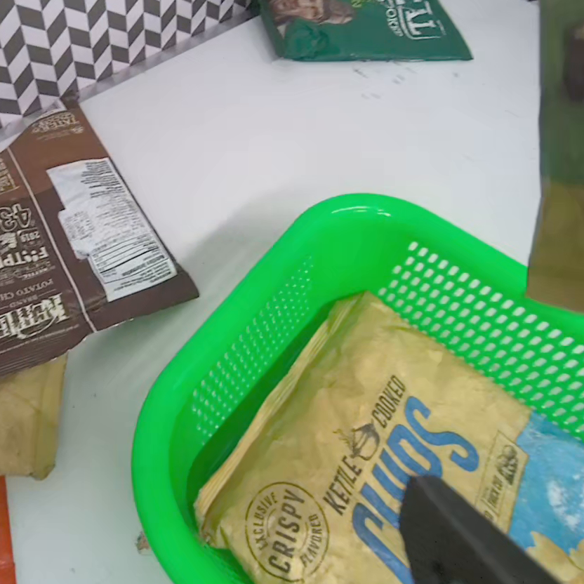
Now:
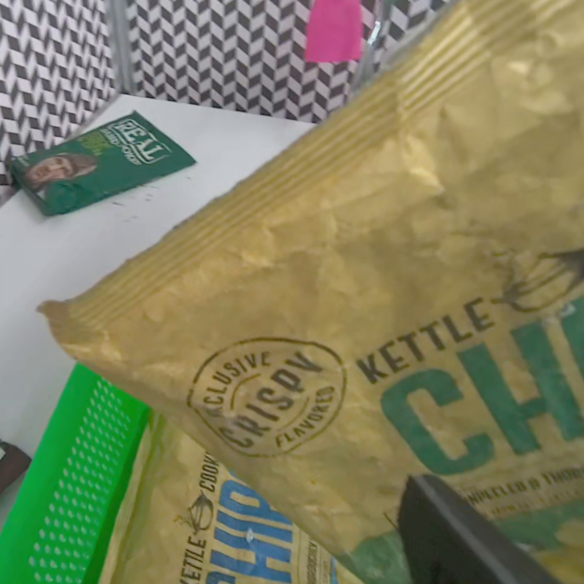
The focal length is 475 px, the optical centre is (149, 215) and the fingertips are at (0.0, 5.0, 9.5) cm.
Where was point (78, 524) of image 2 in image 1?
[235, 380]
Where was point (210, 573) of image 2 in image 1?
[359, 504]
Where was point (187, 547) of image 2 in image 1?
[341, 465]
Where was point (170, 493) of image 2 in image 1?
[337, 404]
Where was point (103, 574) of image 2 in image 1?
[245, 436]
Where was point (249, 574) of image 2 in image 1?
[393, 525]
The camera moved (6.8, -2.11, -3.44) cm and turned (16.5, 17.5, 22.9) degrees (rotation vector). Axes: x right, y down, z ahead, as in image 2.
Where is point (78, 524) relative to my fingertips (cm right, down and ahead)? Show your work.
Match in image 1: (235, 380)
Lens distortion: small
With the camera's turn undone = (235, 380) rotated by (-16.5, -17.5, -22.9) degrees = (187, 519)
Shift in x = 187 - 78 = 109 px
Pixels from centre = 187 - 149 = 38 px
Depth = (focal length * move right - pixels from centre * move ahead) / shift = (475 * 6.8 - 38 * (-3.44)) / 109 = (3230 - (-130.72)) / 109 = 3360.72 / 109 = 30.8 cm
Right of the camera: about -4.8 cm
Down from the camera: about 18.8 cm
Offset = (right, down, depth) - fingertips = (-4.8, 18.8, 30.8) - (0.0, 5.0, 9.5) = (-4.8, 13.8, 21.3) cm
If I closed now, would that point be between the fingertips? no
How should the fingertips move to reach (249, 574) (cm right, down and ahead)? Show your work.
Match in image 1: (393, 525)
Lens distortion: small
With the camera's turn undone = (393, 525) rotated by (-16.5, -17.5, -22.9) degrees = (394, 582)
Shift in x = 394 - 249 = 145 px
Pixels from centre = 394 - 149 = 245 px
Depth = (focal length * move right - pixels from centre * move ahead) / shift = (475 * 6.8 - 245 * (-3.44)) / 145 = (3230 - (-842.8)) / 145 = 4072.8 / 145 = 28.1 cm
Right of the camera: about 5.8 cm
Down from the camera: about 19.9 cm
Offset = (right, down, depth) - fingertips = (5.8, 19.9, 28.1) - (0.0, 5.0, 9.5) = (5.8, 14.9, 18.6) cm
If I closed now, would that point be between the fingertips? no
